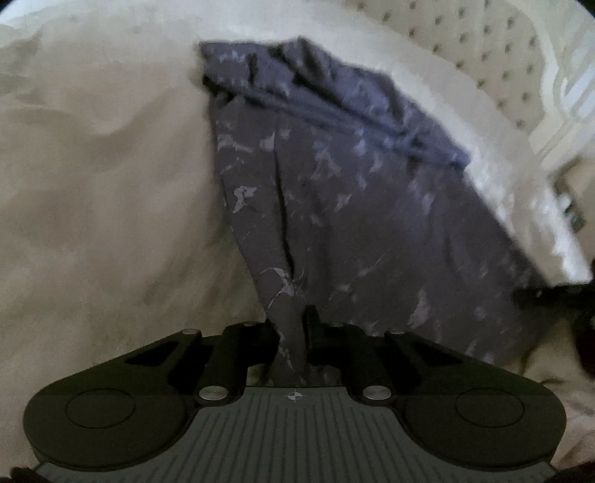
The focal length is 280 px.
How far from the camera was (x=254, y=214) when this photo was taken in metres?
0.194

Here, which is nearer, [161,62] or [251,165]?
[251,165]

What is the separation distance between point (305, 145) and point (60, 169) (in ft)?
0.766

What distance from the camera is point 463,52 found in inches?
39.71

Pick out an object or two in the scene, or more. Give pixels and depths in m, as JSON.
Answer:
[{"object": "garment", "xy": [353, 193], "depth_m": 0.249}, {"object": "bed", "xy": [93, 186], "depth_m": 0.163}]

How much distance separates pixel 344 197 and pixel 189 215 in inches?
5.12

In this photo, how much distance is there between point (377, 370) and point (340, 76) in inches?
17.91

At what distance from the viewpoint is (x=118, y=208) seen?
0.170 meters

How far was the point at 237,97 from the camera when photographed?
0.280 meters

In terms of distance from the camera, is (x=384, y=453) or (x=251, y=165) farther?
(x=251, y=165)

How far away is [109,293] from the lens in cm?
14.0

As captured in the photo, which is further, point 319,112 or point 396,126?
point 396,126

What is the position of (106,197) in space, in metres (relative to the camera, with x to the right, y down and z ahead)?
(-0.134, -0.037, 0.167)

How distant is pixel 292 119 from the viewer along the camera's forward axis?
30.0 cm

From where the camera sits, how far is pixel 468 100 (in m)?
0.906

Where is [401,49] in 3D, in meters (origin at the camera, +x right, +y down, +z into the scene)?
(0.478, -0.878, 0.933)

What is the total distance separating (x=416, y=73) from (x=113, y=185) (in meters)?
1.077

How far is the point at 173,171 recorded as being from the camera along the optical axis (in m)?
0.208
